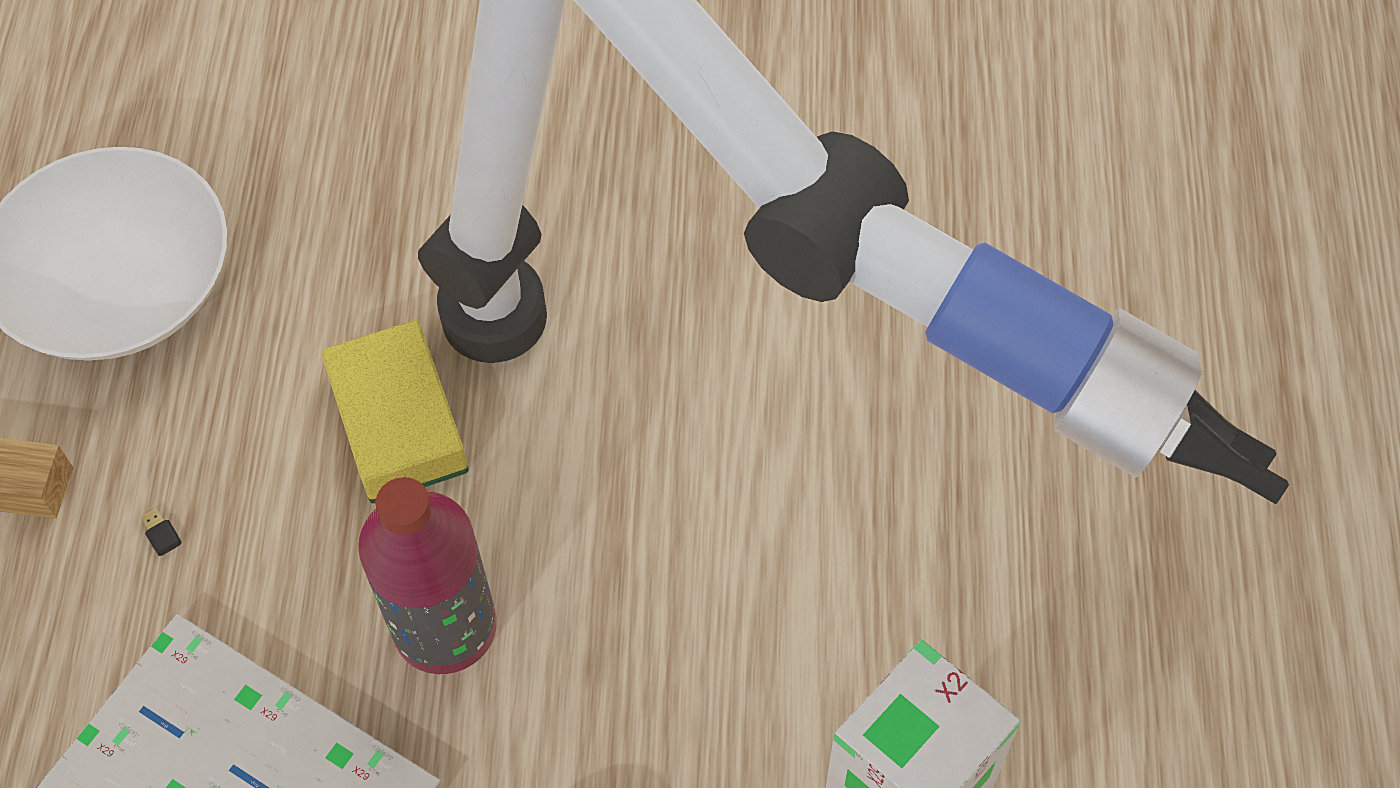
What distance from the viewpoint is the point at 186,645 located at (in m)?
1.219

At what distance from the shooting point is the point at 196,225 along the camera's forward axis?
1.374 m

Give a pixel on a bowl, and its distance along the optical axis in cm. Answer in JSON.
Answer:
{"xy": [107, 252], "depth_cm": 138.3}

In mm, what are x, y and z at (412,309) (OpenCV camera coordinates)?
(-205, -60, 1362)

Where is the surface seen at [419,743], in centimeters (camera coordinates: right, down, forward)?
(-17.7, 22.1, 120.8)

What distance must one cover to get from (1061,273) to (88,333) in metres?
0.692

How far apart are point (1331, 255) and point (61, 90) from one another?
953 millimetres

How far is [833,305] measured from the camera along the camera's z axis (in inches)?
53.54

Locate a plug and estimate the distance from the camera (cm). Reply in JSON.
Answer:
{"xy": [160, 532], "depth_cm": 127.2}

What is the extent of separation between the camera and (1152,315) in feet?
4.439

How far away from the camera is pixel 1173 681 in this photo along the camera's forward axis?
1.223 metres

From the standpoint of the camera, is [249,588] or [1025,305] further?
[249,588]

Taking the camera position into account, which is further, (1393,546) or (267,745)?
(1393,546)

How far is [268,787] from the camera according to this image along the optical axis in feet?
3.851

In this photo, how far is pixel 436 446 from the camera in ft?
4.157

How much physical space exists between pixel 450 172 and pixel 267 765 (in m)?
0.467

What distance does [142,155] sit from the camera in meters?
1.372

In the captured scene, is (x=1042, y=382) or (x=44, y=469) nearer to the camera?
(x=1042, y=382)

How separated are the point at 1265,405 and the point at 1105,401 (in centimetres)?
48.7
